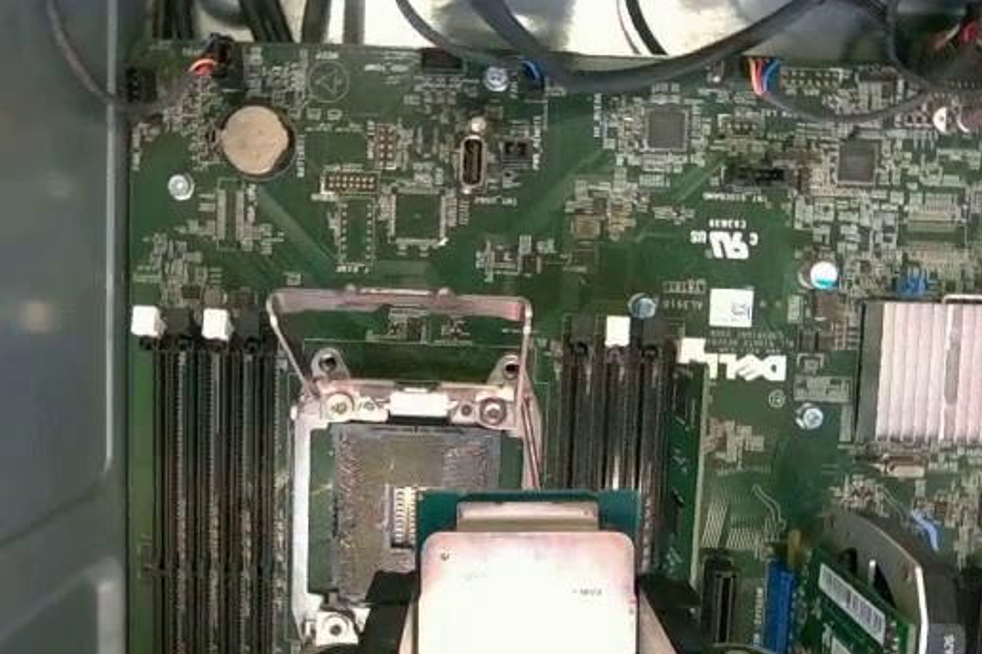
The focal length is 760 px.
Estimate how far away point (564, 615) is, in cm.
14.4
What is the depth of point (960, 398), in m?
0.224
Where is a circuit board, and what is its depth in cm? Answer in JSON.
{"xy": [674, 208], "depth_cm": 23.1}
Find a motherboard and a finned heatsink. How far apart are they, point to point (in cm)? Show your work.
Motherboard: pixel (811, 333), depth ≈ 23.3 cm
Finned heatsink: pixel (946, 365), depth ≈ 22.4 cm
Offset across the image ≈ 3.9 cm
Depth offset = 23.3 - 22.4 = 0.9 cm
Distance = sqrt(offset across the image^2 + depth offset^2) = sqrt(3.9^2 + 0.9^2) = 4.0 cm
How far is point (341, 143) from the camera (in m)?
0.231
